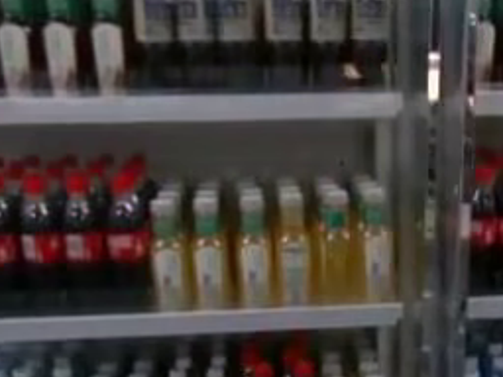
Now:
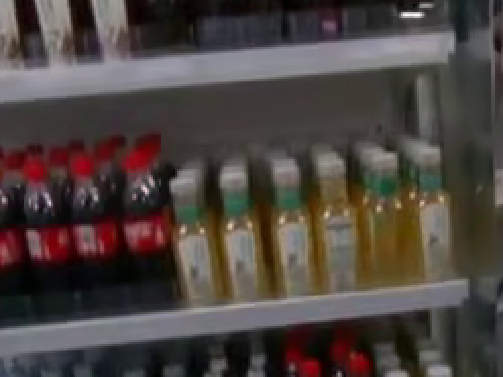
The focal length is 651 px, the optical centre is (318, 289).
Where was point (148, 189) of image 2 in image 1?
[131, 206]
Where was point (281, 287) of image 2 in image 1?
[242, 299]
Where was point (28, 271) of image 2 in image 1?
[22, 270]
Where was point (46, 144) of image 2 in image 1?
[42, 158]
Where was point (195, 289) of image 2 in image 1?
[167, 296]
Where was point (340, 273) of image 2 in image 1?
[294, 290]
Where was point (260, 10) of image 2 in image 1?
[238, 63]
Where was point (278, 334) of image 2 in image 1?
[237, 339]
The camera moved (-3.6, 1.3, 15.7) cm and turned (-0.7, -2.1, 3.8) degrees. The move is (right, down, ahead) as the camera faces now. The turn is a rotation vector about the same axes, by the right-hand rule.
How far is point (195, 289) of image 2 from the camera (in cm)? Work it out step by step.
Same point in image 1: (167, 296)
Lens distortion: small
With the camera's turn undone = (167, 296) rotated by (0.7, 2.1, -3.8) degrees = (192, 297)
Disparity in y = 297 - 289 = 8 px, too small to triangulate
Depth by eye ≈ 97.0 cm
